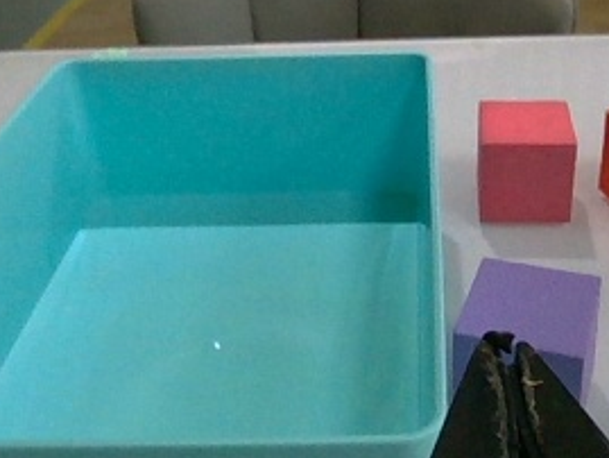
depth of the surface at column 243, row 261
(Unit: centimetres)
56.5 cm from the camera.
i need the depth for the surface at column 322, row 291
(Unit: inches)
21.0 in or so.
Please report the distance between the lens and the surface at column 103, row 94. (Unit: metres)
0.594 m or so.
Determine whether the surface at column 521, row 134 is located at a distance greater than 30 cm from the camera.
Yes.
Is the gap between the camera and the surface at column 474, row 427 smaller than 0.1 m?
Yes.
